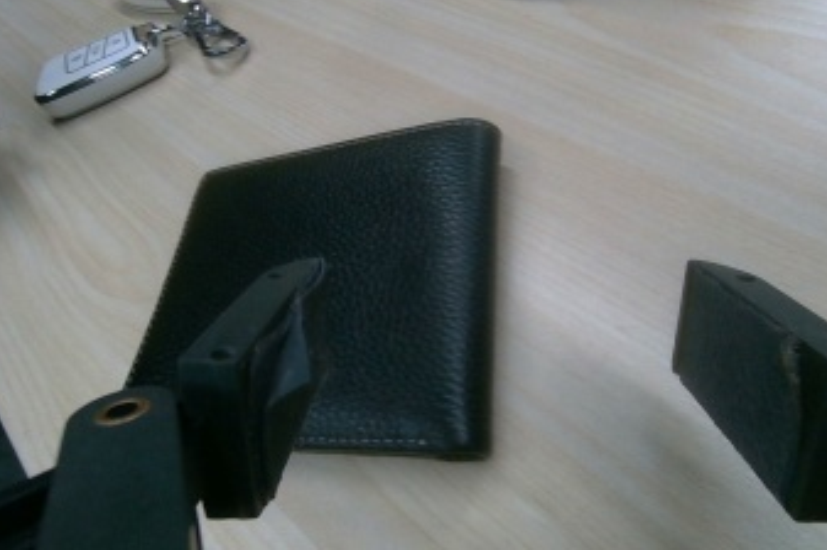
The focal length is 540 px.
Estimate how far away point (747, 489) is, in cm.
12.1
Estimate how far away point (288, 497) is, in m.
0.147
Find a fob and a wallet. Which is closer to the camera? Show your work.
Fob: at (92, 74), depth ≈ 25.8 cm
Wallet: at (376, 202), depth ≈ 16.7 cm
Depths: 16.7 < 25.8
Closer: wallet
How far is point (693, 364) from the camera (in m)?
0.093
